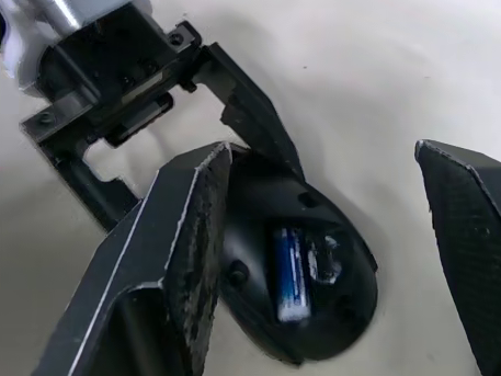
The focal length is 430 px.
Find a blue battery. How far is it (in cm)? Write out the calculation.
Location: (293, 293)
Endpoints: (290, 228), (294, 320)
Size in pixels = √((294 − 290)² + (320 − 228)²) = 92 px
Real size ≈ 3.4 cm
Distance = focal length × real size ÷ size in pixels = 430 × 3.4 ÷ 92 = 15.9 cm
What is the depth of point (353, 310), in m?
0.16
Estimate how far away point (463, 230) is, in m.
0.08
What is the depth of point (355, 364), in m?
0.16
